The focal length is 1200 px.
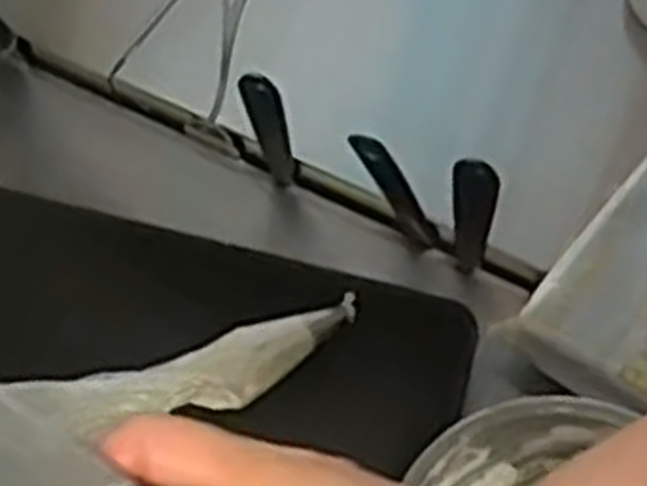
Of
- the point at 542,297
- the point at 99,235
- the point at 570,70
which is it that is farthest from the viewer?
the point at 570,70

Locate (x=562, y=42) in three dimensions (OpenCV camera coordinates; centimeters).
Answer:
(17.9, -15.0, 89.2)

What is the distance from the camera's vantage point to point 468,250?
772mm

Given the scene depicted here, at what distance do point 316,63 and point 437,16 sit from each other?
0.099m

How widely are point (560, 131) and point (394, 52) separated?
0.451ft

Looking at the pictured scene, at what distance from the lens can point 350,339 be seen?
76.3cm

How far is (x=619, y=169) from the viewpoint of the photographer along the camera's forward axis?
34.14 inches

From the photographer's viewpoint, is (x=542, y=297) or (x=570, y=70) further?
(x=570, y=70)

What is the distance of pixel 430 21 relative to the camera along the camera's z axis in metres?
0.900

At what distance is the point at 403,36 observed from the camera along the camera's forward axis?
89.9 cm

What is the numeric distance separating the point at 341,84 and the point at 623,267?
0.893 ft

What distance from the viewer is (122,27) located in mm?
1203

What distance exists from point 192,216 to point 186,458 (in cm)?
68.9

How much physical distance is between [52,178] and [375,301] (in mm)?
354

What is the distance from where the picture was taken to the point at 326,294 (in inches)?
29.87

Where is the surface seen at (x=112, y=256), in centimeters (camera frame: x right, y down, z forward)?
(-13.9, 0.9, 78.9)

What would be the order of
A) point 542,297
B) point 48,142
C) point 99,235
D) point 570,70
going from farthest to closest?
point 48,142, point 570,70, point 99,235, point 542,297

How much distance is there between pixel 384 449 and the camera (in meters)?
0.765

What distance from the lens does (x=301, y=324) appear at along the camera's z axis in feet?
2.460

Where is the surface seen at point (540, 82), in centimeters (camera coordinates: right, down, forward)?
(16.1, -12.0, 88.7)

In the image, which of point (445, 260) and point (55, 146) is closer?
point (445, 260)

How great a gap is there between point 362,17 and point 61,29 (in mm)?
419

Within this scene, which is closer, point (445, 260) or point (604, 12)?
point (445, 260)
